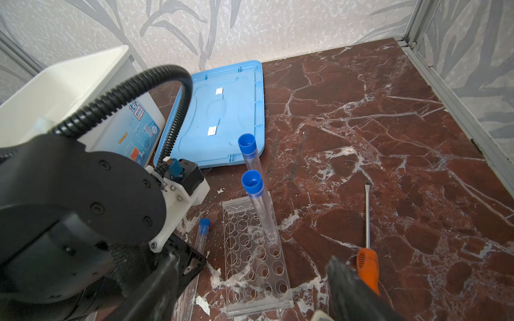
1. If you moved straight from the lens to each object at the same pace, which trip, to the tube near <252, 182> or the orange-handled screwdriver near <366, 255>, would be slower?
the orange-handled screwdriver
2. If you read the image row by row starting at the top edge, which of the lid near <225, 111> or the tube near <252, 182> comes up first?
the lid
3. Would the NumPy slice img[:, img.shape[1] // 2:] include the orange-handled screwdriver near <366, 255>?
yes
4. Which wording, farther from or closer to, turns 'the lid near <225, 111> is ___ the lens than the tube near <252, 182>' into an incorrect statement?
closer to
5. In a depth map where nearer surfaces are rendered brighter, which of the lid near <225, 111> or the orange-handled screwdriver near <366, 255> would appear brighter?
the orange-handled screwdriver
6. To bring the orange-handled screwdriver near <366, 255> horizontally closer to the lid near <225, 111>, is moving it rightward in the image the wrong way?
yes
